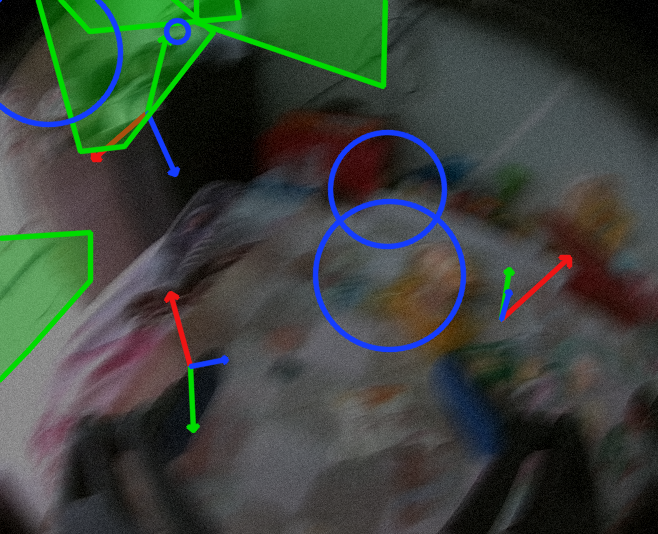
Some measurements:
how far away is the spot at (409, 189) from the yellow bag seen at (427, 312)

34.9 centimetres.

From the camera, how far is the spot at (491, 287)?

30.0 centimetres.

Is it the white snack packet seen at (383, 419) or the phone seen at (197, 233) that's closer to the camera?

The white snack packet.

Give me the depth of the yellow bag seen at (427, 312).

22.0 centimetres.

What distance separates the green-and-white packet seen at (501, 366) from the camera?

20.1 centimetres.

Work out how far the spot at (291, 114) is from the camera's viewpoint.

50.0 centimetres.

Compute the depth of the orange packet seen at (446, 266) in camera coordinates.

27.4 centimetres.

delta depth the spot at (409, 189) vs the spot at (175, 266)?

20.2 centimetres.

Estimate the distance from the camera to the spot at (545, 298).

28.9 centimetres.

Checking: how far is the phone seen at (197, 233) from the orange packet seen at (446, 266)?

31.3 centimetres.

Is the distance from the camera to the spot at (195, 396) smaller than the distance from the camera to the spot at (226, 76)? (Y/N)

Y.

